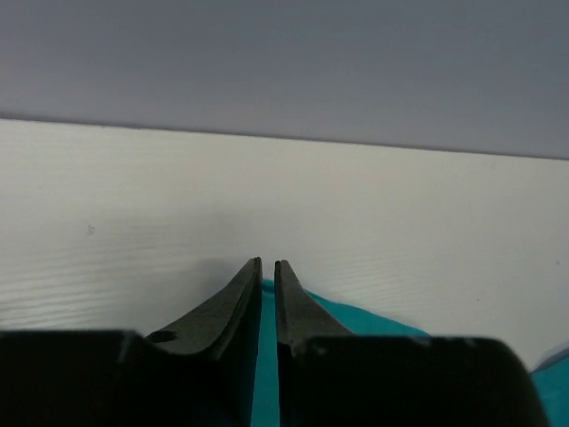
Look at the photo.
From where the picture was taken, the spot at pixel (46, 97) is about 16.6 cm away.
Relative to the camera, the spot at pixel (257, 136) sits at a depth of 22.5 cm.
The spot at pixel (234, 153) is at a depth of 21.6 cm.
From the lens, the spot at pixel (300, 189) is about 22.7 cm away.
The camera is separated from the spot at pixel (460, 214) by 27.3 cm.
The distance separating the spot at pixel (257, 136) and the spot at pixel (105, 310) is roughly 12.6 cm.
